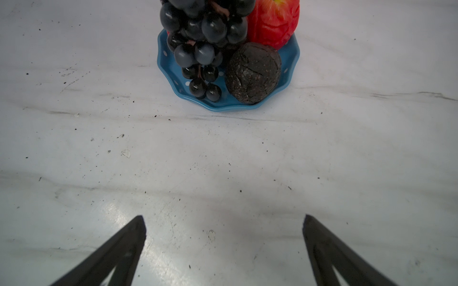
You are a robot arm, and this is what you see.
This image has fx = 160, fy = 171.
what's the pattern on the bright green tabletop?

the tabletop isn't green, it's whitish with grey marble-like streaks.

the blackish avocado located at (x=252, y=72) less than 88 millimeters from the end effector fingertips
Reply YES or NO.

NO

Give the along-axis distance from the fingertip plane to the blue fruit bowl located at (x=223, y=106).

About 136 millimeters

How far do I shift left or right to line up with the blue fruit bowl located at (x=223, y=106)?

Left 2 millimeters

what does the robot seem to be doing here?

handling fruit around a dish

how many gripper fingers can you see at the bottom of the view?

there are two gripper fingers.

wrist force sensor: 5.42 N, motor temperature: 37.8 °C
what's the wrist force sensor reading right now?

5.42 N

